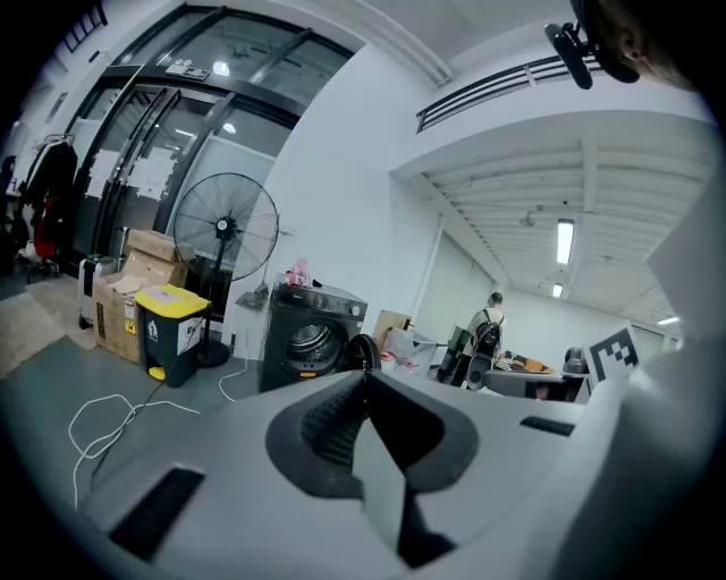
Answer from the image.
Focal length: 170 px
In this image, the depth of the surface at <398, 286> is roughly 2.34 m.
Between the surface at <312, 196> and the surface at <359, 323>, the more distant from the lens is the surface at <312, 196>.
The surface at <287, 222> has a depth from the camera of 1.45 m.
